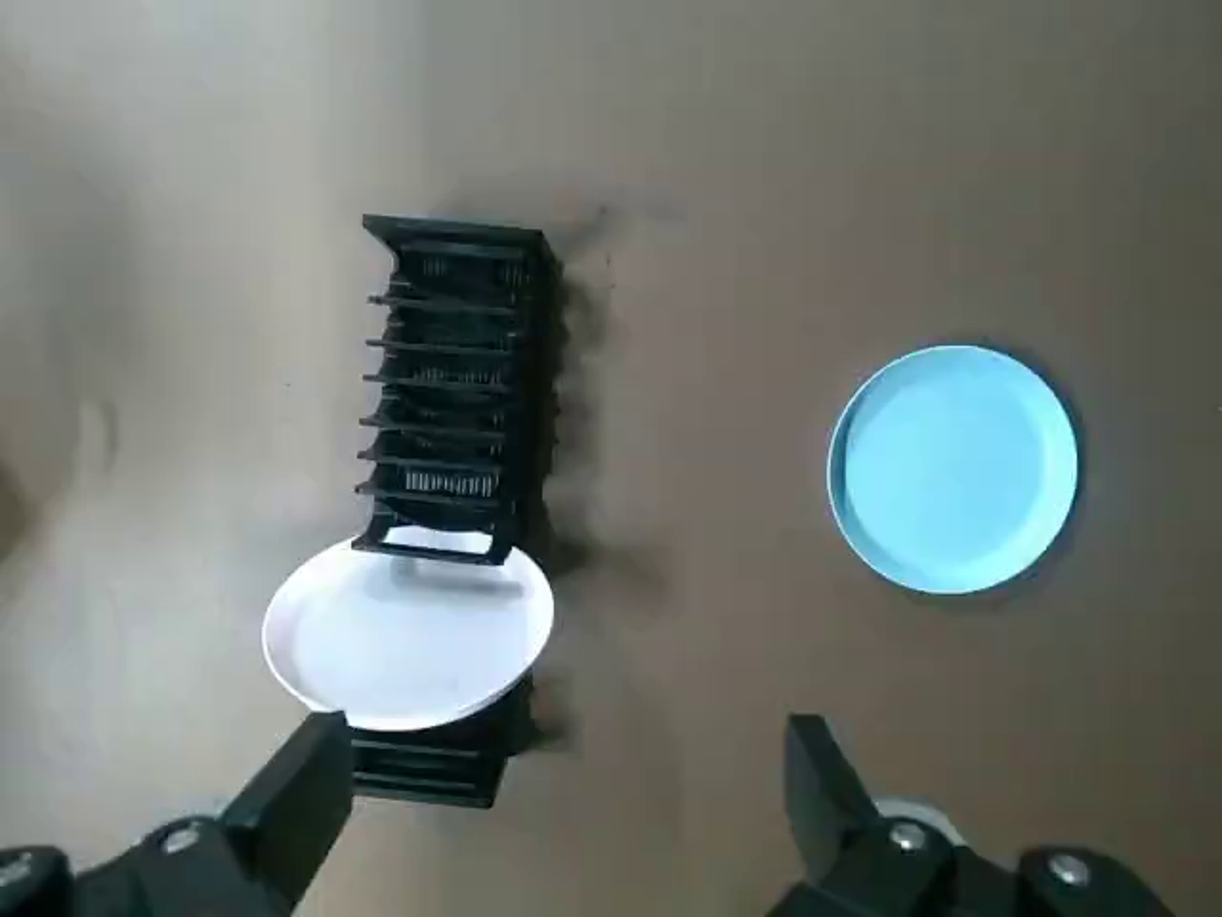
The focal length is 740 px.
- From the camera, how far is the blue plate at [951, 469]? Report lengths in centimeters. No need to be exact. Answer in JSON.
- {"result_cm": 56}
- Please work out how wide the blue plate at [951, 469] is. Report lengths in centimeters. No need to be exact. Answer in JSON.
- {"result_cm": 19}
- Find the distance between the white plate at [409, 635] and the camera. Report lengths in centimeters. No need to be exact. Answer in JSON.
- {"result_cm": 50}
